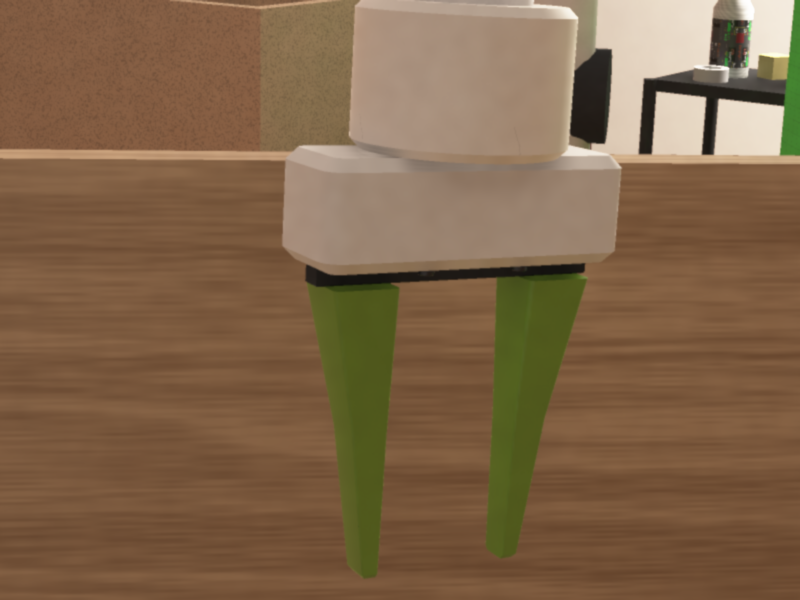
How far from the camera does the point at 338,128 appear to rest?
3.361ft

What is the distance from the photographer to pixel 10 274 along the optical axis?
2.193ft

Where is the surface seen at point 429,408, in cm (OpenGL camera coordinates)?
(1.3, -4.8, -70.5)

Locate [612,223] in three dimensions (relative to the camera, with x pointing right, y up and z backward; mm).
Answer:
(69, 25, -516)

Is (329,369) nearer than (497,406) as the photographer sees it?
Yes

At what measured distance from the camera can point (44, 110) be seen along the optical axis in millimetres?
1049

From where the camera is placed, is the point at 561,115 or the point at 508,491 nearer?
the point at 561,115

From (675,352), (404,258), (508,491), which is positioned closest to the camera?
(404,258)

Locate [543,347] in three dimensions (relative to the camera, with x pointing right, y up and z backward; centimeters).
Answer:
(4.8, -1.6, -52.5)

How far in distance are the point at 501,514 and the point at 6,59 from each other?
64.2cm

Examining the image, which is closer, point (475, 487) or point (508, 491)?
point (508, 491)

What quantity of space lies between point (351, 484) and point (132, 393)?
0.678 ft

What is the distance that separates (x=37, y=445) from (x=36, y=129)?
416 millimetres

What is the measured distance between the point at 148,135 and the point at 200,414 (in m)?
0.354

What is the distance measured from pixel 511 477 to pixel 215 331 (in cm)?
19.7

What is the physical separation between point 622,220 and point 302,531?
199mm

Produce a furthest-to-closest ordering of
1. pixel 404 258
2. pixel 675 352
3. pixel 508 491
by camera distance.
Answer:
pixel 675 352
pixel 508 491
pixel 404 258

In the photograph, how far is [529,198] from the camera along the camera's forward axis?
1.637 feet

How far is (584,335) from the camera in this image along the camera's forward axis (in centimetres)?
70.3

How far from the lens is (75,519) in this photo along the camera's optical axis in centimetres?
70.2

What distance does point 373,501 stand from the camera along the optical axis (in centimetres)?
51.0

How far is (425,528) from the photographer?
72.0 cm

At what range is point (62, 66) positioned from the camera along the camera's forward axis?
1032mm
